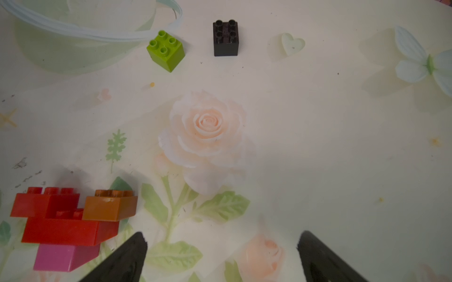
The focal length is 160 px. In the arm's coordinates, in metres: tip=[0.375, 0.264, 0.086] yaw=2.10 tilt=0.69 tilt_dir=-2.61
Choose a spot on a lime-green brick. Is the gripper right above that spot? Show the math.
Lime-green brick: pixel (166, 50)
Where the gripper would land: (223, 214)
Gap right in the picture ~ -0.067 m
Gap up in the picture ~ 0.176 m
Picture right, in the arm's axes = (cos(yaw), sin(yaw)) = (cos(2.10), sin(2.10)) = (-0.505, 0.863)
Picture up, in the arm's axes = (-sin(yaw), cos(yaw)) = (-0.863, -0.505)
Move = gap right * picture right + gap up * picture up = -0.067 * (-0.505, 0.863) + 0.176 * (-0.863, -0.505) = (-0.118, -0.147) m
Goal = tip + move = (0.375, 0.264) + (-0.118, -0.147) = (0.257, 0.117) m
Distance to move = sqrt((-0.118)**2 + (-0.147)**2) = 0.189 m
Lined up (within 0.02 m)? 0.189 >= 0.02, so no
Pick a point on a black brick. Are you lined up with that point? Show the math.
Black brick: pixel (225, 39)
Where the gripper would land: (223, 214)
Gap right in the picture ~ 0.003 m
Gap up in the picture ~ 0.197 m
Picture right, in the arm's axes = (cos(yaw), sin(yaw)) = (cos(2.10), sin(2.10)) = (-0.505, 0.863)
Picture up, in the arm's axes = (-sin(yaw), cos(yaw)) = (-0.863, -0.505)
Move = gap right * picture right + gap up * picture up = 0.003 * (-0.505, 0.863) + 0.197 * (-0.863, -0.505) = (-0.172, -0.097) m
Goal = tip + move = (0.375, 0.264) + (-0.172, -0.097) = (0.203, 0.167) m
Distance to move = sqrt((-0.172)**2 + (-0.097)**2) = 0.197 m
Lined up (within 0.02 m)? 0.197 >= 0.02, so no
